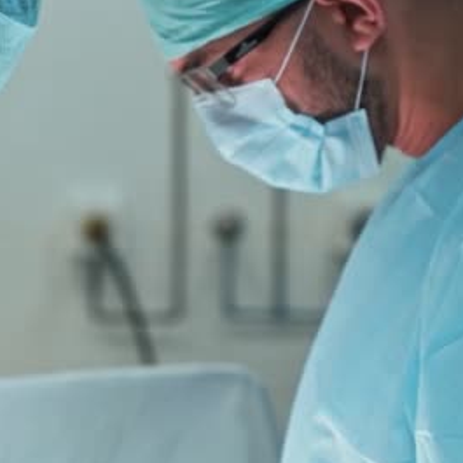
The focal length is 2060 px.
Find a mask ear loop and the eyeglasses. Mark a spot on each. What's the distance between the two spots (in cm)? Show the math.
Mask ear loop: pixel (296, 41), depth ≈ 165.3 cm
Eyeglasses: pixel (229, 60), depth ≈ 169.3 cm
Offset across the image ≈ 4.9 cm
Depth offset = 169.3 - 165.3 = 4.0 cm
Total distance = √(offset across the image² + depth offset²) = √(4.9² + 4.0²) = 6.3 cm
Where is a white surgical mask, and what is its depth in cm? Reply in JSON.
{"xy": [290, 135], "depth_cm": 170.3}
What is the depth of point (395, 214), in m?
1.649
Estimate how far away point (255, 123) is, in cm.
171.3
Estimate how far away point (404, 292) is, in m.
1.595
